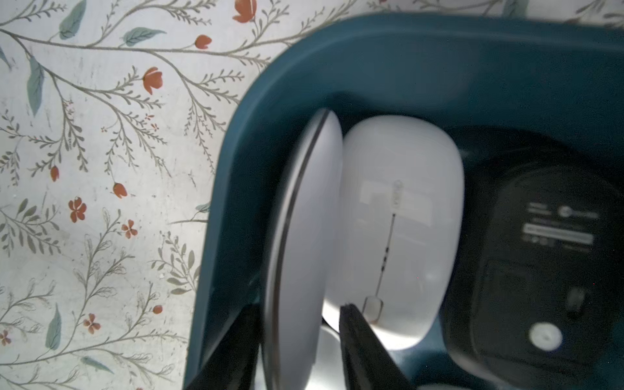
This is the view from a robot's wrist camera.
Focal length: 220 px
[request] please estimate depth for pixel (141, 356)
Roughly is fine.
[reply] 6 inches
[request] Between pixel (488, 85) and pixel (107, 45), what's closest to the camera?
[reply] pixel (488, 85)
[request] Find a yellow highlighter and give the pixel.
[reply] No yellow highlighter in view, so I can't say.
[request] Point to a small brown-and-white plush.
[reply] I can't spot any small brown-and-white plush.
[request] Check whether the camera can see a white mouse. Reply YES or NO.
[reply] YES
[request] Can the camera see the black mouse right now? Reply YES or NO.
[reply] YES
